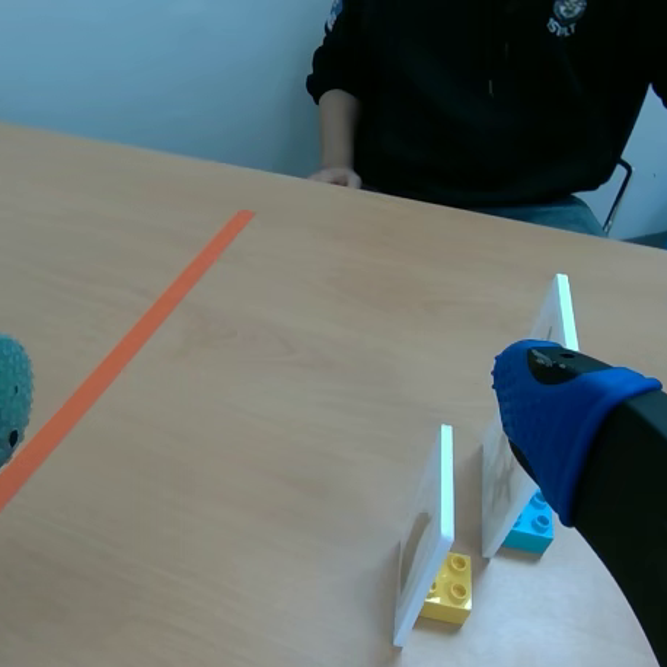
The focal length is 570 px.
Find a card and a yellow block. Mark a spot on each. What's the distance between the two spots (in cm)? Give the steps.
Card: at (428, 539), depth ≈ 25.9 cm
Yellow block: at (447, 603), depth ≈ 30.5 cm
Offset in the image plane ≈ 5.4 cm
Depth offset = 30.5 - 25.9 = 4.6 cm
Distance = √(offset in the image plane² + depth offset²) = √(5.4² + 4.6²) = 7.1 cm
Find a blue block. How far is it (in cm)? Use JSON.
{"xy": [532, 532], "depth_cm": 33.8}
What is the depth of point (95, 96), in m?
1.065
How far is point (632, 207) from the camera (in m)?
1.345
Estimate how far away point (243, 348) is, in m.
0.474
